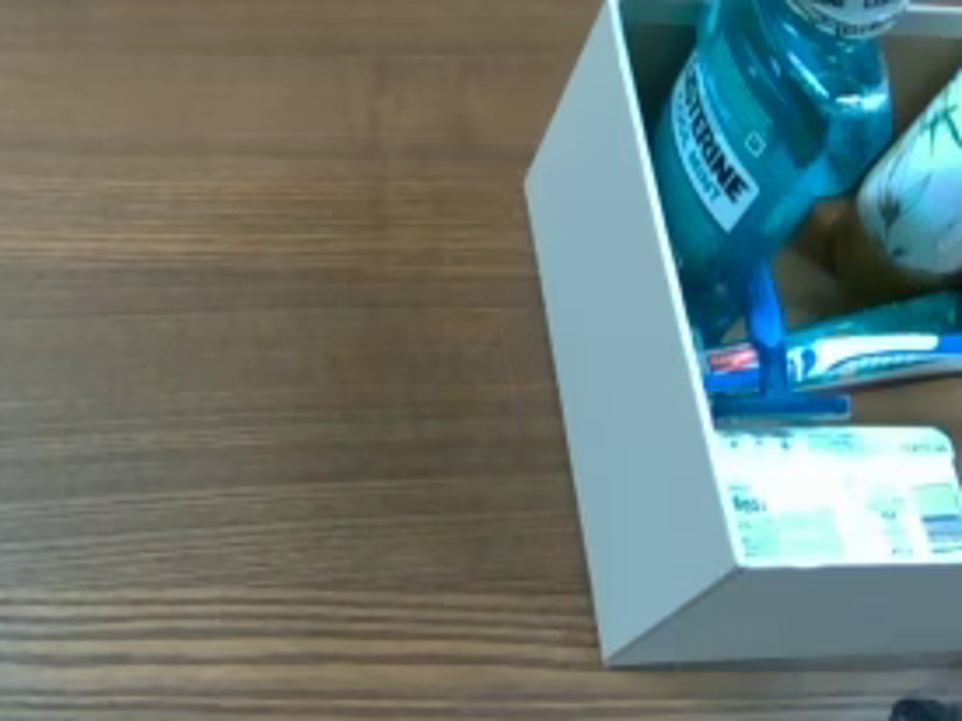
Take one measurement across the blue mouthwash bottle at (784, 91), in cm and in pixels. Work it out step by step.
Real span ≈ 6.2 cm
Endpoints: (692, 54), (893, 136)
Apparent span = √((893 − 692)² + (136 − 54)²) = 217 px
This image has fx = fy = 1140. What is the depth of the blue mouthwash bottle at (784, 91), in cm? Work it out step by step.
Distance from the camera = focal length × real span / apparent span = 1140 × 6.2 / 217 = 32.6 cm
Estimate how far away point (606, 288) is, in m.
0.346
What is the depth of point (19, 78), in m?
0.437
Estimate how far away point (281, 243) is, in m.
0.415
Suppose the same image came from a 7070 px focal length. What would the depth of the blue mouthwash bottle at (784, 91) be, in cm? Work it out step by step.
Distance from the camera = focal length × real span / apparent span = 7070 × 6.2 / 217 = 202.0 cm
